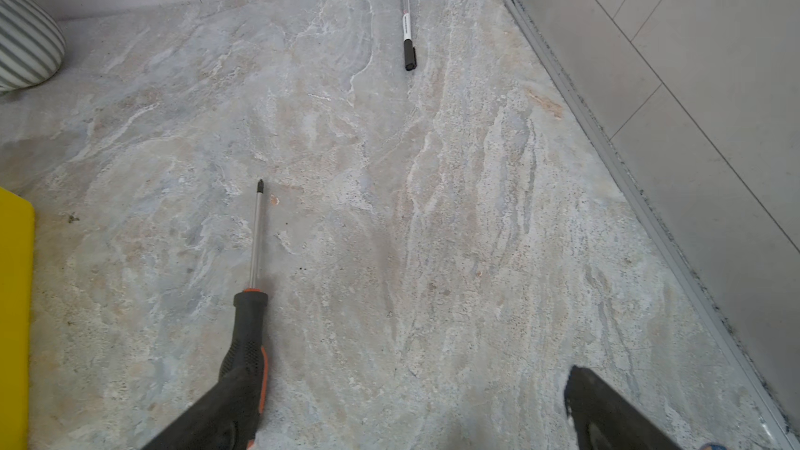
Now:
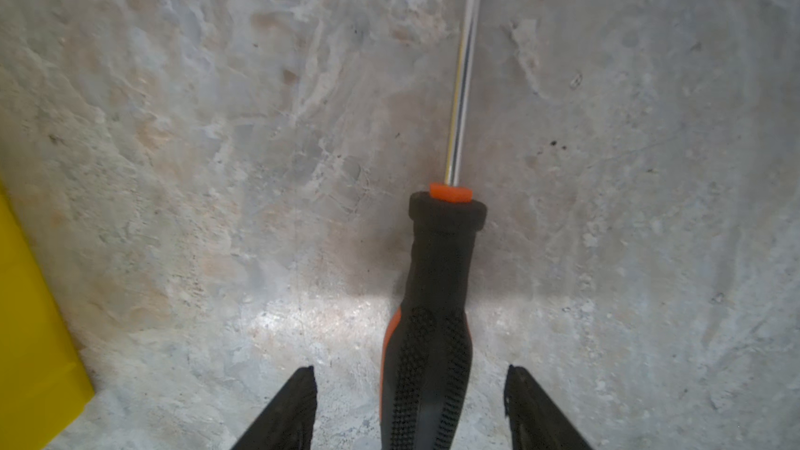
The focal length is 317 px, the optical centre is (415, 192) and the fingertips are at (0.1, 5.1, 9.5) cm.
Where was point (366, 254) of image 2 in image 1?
[220, 339]
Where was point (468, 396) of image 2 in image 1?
[277, 410]
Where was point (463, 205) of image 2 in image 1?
[256, 292]
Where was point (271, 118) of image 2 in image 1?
[180, 288]
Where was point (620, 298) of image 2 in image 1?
[346, 327]
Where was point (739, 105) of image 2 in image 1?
[365, 239]
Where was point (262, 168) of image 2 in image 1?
[172, 310]
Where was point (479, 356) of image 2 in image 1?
[283, 382]
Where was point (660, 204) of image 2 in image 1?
[350, 280]
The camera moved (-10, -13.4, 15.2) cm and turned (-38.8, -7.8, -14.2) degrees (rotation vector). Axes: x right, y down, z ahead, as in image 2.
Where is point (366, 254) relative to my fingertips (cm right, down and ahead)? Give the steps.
Match in image 1: (220, 339)
Lens distortion: small, but non-square pixels can throw off triangulation
Depth ≈ 12.0 cm
Right of the camera ≈ -1.9 cm
Down from the camera ≈ 2.2 cm
From the fingertips = (right, down, depth) − fingertips = (-1.9, 2.2, 12.0) − (0.1, 5.1, 9.5) = (-2.0, -2.9, 2.5) cm
Would closing now pinch that exact spot? no
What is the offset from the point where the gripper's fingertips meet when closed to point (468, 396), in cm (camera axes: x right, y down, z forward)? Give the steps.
Match in image 1: (277, 410)
Lens distortion: small
Corrected for the turn = (277, 410) rotated by (38.8, 7.8, 14.2) degrees = (327, 140)
Parallax in y = 140 − 396 = -256 px
Pixels from centre = 140 − 192 = -52 px
Depth = (focal length × move down − pixels from centre × move ahead) / parallax = (317 × (-13.4) − (-52) × 15.2) / (-256) = (-4247.8 − (-790.4)) / (-256) = -3457.4 / (-256) = 13.5 cm
Right of the camera ≈ 2.3 cm
Down from the camera ≈ 8.1 cm
From the fingertips = (right, down, depth) − fingertips = (2.3, 8.1, 13.5) − (0.1, 5.1, 9.5) = (2.2, 3.0, 4.0) cm
Would closing now pinch that exact spot? no
